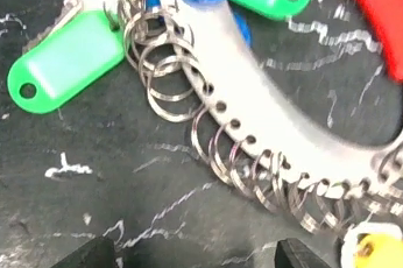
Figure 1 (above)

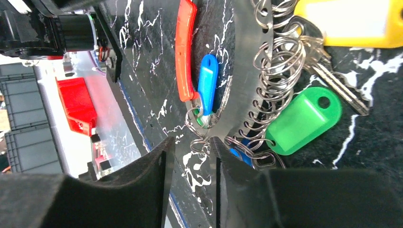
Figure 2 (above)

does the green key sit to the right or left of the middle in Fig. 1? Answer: Left
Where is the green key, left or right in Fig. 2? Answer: Right
